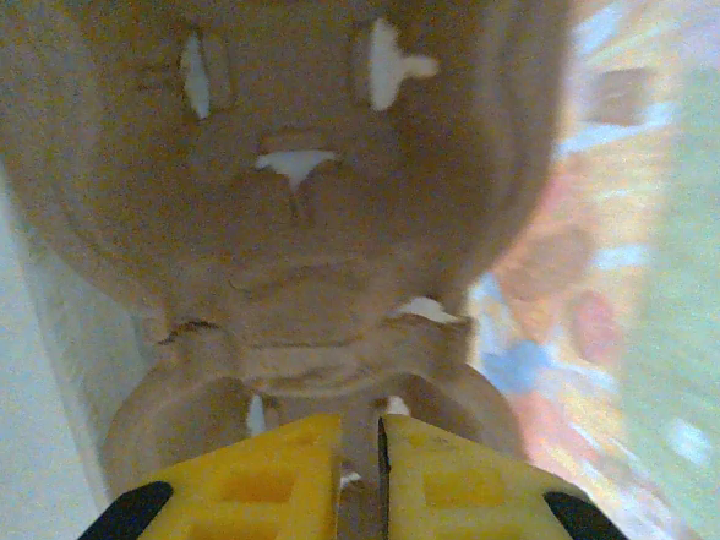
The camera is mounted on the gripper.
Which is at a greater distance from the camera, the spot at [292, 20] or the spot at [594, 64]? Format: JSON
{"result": "spot at [594, 64]"}

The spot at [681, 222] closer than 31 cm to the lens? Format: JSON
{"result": true}

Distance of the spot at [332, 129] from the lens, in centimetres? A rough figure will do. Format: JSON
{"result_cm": 14}

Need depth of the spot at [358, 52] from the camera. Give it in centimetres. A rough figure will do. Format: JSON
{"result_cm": 13}

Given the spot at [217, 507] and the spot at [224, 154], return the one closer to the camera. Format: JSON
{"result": "spot at [217, 507]"}

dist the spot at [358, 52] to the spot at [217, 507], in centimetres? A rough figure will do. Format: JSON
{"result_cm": 11}

